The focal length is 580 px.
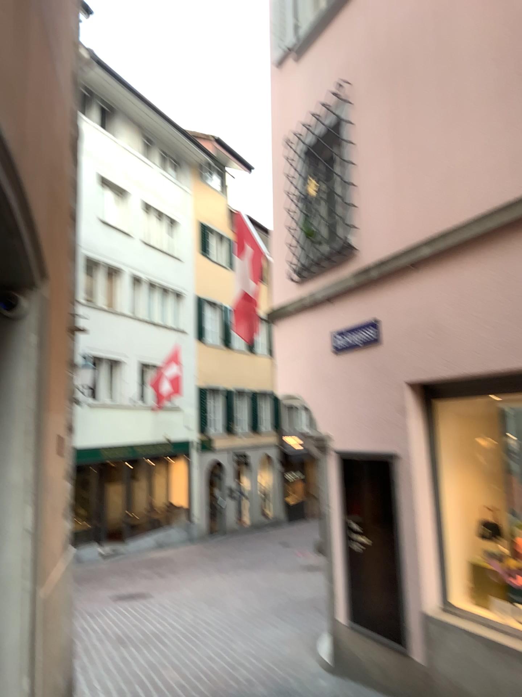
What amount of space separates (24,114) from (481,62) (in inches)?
122

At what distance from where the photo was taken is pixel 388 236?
195 inches

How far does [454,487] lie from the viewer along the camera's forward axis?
15.7ft

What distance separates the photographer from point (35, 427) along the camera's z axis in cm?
311

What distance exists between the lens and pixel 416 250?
456cm

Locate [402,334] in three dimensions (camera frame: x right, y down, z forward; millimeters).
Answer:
(1150, -95, 4766)

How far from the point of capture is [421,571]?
177 inches

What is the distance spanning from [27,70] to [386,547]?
171 inches

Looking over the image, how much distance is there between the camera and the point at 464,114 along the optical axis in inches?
164

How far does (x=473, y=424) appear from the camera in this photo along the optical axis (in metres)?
4.81

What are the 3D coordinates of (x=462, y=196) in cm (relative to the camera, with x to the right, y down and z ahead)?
(144, -108, 417)

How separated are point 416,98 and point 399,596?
406 cm

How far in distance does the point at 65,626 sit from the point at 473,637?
2827 mm

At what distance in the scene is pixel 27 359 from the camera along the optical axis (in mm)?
3117

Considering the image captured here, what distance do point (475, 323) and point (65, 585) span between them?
3379 millimetres

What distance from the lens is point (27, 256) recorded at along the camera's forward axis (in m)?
2.99

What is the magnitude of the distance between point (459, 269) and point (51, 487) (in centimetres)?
313

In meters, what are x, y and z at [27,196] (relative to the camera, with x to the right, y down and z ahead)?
(-1.13, -0.73, 2.81)
